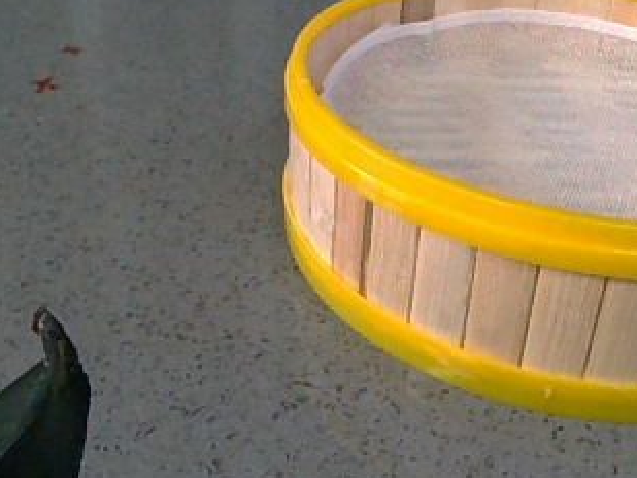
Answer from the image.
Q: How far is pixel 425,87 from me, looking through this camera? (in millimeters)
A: 355 mm
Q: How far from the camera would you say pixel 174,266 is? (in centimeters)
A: 29.7 cm
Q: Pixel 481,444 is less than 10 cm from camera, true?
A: No
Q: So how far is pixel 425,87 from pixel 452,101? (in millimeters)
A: 15 mm
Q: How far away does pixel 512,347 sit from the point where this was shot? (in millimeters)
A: 232 mm
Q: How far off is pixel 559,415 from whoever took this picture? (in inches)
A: 9.4 in
